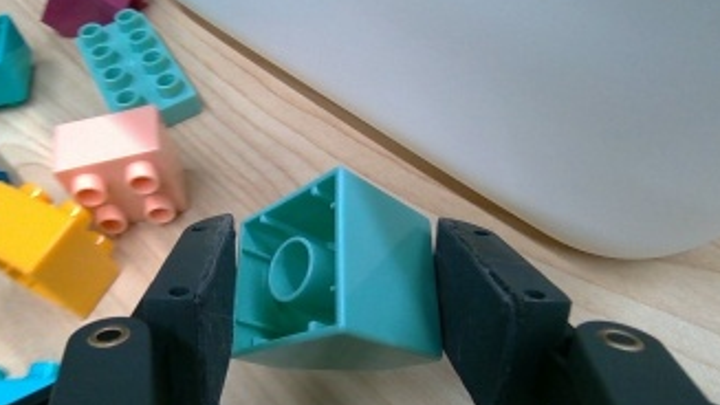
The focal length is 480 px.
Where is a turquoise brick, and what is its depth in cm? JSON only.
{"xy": [353, 331], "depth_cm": 8.3}
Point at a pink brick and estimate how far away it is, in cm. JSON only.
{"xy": [117, 161], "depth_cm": 13.7}
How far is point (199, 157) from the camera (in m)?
0.176
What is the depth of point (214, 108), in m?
0.187
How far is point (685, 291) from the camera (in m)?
0.134
